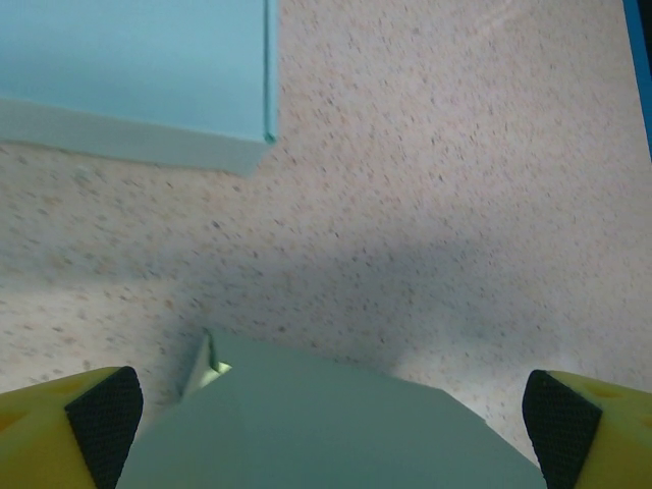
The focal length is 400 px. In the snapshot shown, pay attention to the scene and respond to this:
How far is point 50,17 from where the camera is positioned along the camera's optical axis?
169 mm

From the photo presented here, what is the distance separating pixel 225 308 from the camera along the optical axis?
23.0 centimetres

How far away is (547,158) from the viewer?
405mm

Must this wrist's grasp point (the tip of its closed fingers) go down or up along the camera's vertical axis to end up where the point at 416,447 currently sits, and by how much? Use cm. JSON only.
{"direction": "down", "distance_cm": 4.9}

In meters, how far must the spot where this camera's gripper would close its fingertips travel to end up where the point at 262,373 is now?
0.099

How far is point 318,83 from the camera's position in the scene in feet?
0.923

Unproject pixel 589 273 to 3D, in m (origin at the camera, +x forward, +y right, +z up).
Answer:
(0.416, 0.279, -0.031)

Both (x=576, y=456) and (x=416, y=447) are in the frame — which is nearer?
(x=576, y=456)

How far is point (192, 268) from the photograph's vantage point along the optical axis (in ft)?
0.735

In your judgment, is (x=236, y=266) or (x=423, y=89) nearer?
(x=236, y=266)

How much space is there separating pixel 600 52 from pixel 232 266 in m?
0.537

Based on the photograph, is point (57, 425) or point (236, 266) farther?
point (236, 266)

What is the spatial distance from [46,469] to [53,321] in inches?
5.97

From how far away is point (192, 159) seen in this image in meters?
0.219

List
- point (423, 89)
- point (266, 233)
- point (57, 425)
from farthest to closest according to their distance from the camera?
point (423, 89), point (266, 233), point (57, 425)

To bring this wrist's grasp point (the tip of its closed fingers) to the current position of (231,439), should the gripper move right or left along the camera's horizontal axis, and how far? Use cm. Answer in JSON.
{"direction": "left", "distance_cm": 3.0}

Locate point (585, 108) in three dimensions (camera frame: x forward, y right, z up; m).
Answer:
(0.454, 0.300, 0.157)

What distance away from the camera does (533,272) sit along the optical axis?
0.370m

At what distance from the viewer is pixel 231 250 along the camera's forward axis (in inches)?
9.31

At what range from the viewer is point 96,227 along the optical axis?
8.02 inches

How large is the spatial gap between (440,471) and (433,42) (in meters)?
0.332

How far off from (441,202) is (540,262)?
13.3cm

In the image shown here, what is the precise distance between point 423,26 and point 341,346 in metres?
0.278

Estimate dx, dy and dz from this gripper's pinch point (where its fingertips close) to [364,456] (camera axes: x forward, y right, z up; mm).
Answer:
(45, 12, -40)

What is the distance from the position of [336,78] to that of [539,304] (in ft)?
0.895

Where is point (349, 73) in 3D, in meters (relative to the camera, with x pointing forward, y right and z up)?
(0.296, 0.018, 0.127)

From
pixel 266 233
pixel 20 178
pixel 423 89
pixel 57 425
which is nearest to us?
pixel 57 425
